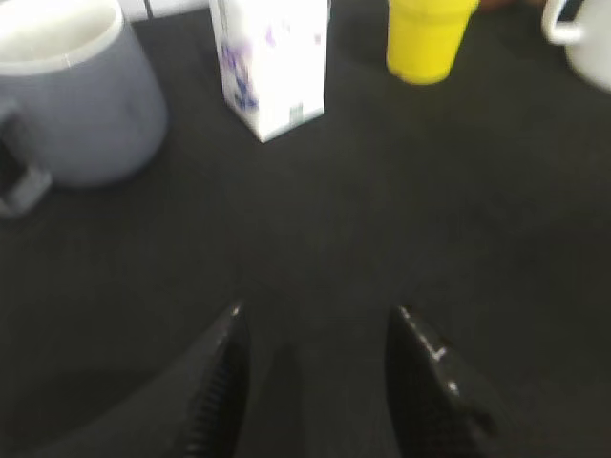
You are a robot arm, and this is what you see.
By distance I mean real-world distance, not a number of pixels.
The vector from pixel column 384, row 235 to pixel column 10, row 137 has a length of 195 millimetres.
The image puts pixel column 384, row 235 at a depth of 249 millimetres.
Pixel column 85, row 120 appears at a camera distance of 235 millimetres.
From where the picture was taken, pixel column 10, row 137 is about 236 millimetres away.
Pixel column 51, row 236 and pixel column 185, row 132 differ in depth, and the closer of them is pixel column 51, row 236.
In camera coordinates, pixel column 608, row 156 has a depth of 283 millimetres.
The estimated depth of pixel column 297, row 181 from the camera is 274 millimetres.
